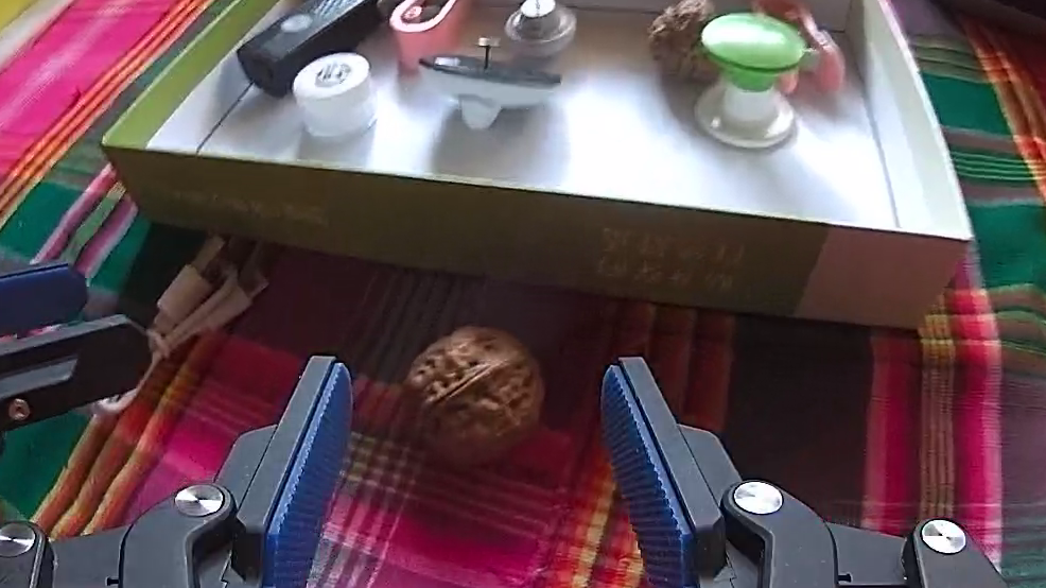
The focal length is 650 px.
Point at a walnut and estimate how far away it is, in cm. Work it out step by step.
Position in the image: (476, 392)
Edge pixels: (417, 424), (537, 360)
Span in pixels = √((537 − 417)² + (424 − 360)²) = 136 px
Actual span ≈ 2.8 cm
Distance from the camera = focal length × actual span / span in pixels = 650 × 2.8 / 136 = 13.4 cm
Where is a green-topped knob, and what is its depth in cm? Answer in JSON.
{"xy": [752, 61], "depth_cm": 17.5}
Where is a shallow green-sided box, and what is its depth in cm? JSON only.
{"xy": [689, 257], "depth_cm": 14.3}
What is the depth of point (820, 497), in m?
0.118
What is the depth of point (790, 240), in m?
0.130
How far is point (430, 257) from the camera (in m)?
0.170
